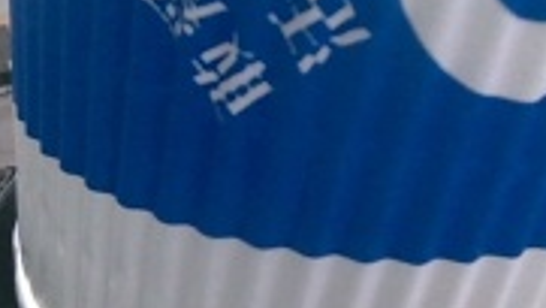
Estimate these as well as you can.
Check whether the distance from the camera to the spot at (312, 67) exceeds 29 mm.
yes
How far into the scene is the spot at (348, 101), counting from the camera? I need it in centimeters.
Estimated at 4.0 cm.
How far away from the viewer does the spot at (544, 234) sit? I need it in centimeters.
The depth is 4.6 cm.
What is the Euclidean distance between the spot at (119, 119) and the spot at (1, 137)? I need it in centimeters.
The distance is about 189.5 cm.
